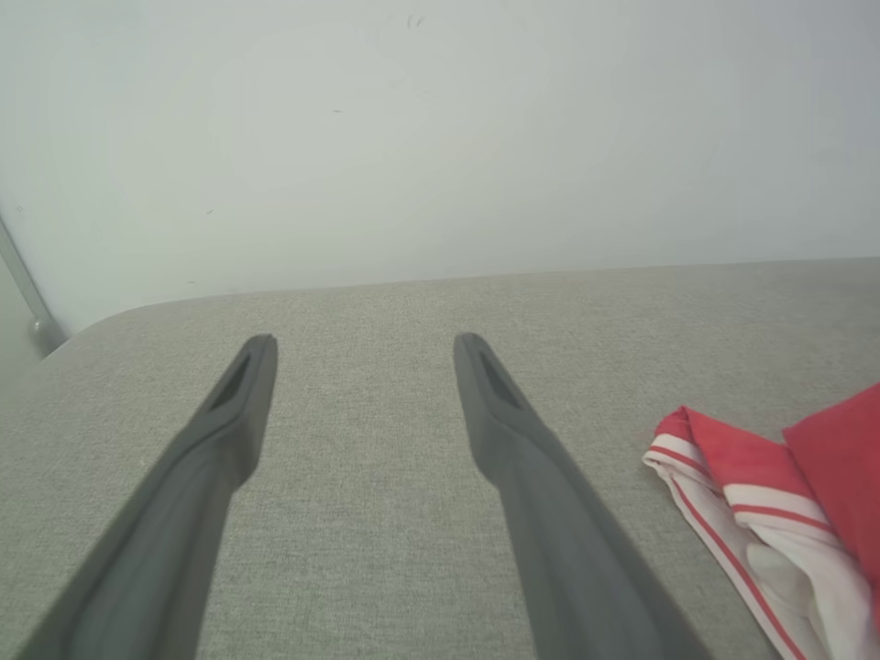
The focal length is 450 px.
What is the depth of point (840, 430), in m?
0.180
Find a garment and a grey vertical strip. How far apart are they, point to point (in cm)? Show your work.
Garment: pixel (736, 482), depth ≈ 19.5 cm
Grey vertical strip: pixel (48, 333), depth ≈ 79.4 cm
Difference across the image ≈ 76.6 cm
Depth difference = 79.4 - 19.5 = 59.9 cm
Total distance = √(difference across the image² + depth difference²) = √(76.6² + 59.9²) = 97.2 cm
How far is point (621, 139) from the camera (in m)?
0.582
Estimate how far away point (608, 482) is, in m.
0.232
